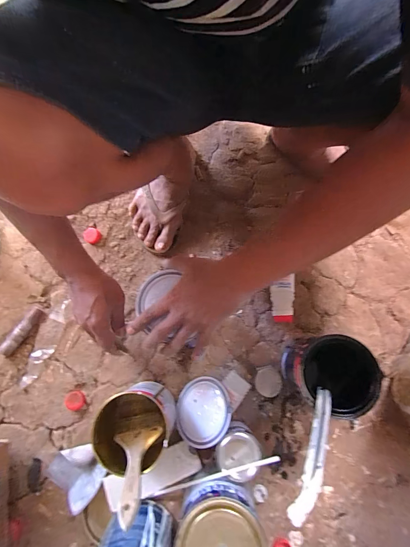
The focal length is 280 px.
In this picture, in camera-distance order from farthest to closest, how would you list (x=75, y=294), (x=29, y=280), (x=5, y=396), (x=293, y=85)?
1. (x=29, y=280)
2. (x=5, y=396)
3. (x=75, y=294)
4. (x=293, y=85)

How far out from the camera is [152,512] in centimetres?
42.9

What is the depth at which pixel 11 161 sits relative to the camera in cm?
20.1

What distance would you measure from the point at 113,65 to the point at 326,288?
481mm

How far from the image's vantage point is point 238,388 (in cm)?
47.5

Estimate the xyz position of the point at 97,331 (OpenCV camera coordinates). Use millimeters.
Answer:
(-158, 86, 418)

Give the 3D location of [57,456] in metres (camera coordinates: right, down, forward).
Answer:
(-0.250, 0.311, 0.481)

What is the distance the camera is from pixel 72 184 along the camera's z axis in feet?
0.797

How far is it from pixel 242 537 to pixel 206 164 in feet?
2.038

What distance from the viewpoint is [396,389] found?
1.506 ft

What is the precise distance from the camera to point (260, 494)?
45.9 centimetres

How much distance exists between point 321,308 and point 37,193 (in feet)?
1.599

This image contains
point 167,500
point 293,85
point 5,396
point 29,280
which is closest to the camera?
point 293,85

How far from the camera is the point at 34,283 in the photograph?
0.569 m

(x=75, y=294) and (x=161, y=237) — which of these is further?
(x=161, y=237)

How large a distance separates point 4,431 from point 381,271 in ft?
2.459

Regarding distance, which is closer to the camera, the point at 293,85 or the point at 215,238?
the point at 293,85

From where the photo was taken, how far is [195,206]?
1.973 ft

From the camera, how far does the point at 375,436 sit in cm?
47.6

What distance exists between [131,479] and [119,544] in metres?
0.086

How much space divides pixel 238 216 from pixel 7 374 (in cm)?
52.8

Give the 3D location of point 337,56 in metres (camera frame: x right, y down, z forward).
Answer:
(0.142, -0.232, 0.305)

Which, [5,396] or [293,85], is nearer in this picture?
[293,85]
